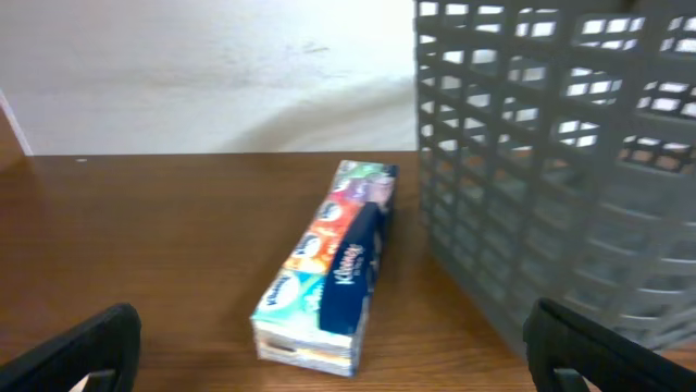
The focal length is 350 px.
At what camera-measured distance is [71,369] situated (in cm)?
6.4

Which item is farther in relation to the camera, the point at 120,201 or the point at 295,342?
the point at 120,201

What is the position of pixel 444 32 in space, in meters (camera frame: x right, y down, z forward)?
(0.064, -0.112, 0.238)

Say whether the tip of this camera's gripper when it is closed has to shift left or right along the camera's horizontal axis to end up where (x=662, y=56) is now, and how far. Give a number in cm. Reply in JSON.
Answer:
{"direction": "right", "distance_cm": 11.2}

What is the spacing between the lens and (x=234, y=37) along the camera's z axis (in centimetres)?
53.0

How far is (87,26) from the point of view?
518 mm

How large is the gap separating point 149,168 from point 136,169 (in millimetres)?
20

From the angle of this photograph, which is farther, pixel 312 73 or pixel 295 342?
pixel 312 73

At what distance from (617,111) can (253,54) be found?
0.510 meters

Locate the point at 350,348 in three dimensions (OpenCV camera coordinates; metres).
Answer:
(0.001, 0.104, 0.241)

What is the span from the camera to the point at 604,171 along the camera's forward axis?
15.9 centimetres

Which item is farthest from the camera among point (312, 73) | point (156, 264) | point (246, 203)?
point (312, 73)

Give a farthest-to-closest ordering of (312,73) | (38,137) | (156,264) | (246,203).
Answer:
(38,137) → (312,73) → (246,203) → (156,264)

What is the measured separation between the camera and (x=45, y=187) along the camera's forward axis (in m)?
0.518

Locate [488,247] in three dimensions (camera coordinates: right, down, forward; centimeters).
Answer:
(10.6, 3.8, 26.7)

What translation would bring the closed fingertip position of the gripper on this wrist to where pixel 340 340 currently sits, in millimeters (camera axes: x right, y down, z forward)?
(-5, 63, 143)

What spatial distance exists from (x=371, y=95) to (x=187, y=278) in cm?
39.1

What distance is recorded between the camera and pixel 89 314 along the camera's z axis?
31.5cm

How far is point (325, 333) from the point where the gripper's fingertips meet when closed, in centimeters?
15.6

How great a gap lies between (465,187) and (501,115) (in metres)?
0.074

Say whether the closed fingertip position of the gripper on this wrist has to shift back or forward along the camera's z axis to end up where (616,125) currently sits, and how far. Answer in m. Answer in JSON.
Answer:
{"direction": "forward", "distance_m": 0.051}

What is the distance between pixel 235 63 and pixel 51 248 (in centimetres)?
34.7

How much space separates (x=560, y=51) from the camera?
0.160m

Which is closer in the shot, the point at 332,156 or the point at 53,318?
the point at 53,318

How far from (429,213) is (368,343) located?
0.443ft

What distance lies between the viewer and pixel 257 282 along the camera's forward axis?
1.150ft

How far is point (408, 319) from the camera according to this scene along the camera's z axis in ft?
1.019
